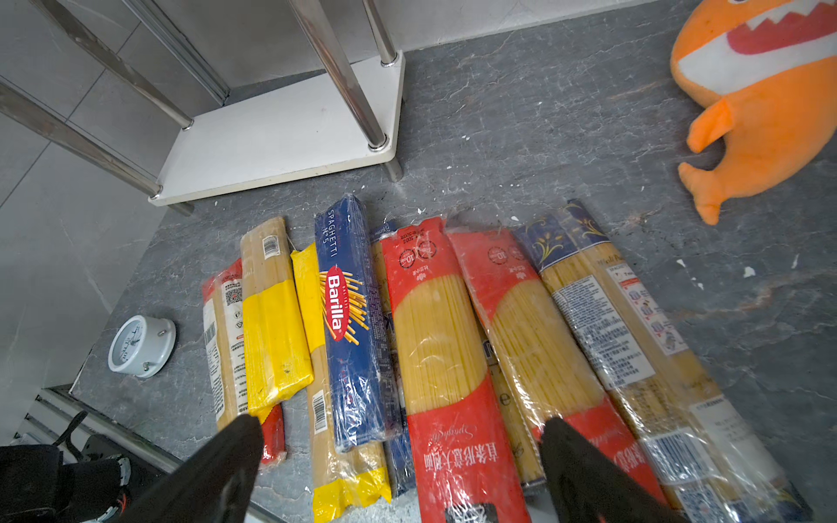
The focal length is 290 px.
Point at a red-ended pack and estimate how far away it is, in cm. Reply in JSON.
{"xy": [466, 473], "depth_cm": 22.5}
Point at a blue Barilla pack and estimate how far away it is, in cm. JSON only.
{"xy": [364, 391], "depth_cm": 27.3}
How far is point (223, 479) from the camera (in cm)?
7.5
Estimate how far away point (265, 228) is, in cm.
46.3
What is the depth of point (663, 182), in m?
0.318
